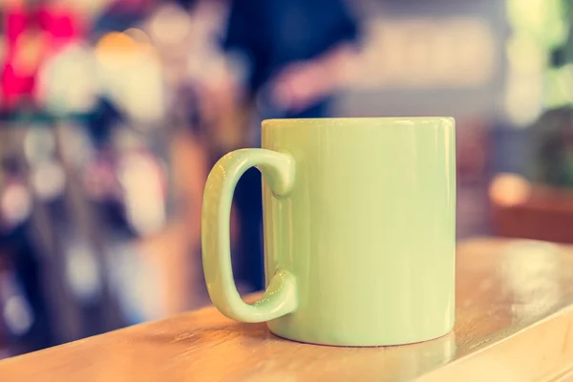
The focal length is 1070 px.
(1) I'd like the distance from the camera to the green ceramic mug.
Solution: roughly 452mm
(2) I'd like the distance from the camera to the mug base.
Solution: roughly 453mm
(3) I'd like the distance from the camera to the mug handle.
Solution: roughly 443mm
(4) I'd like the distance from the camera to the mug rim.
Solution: roughly 447mm
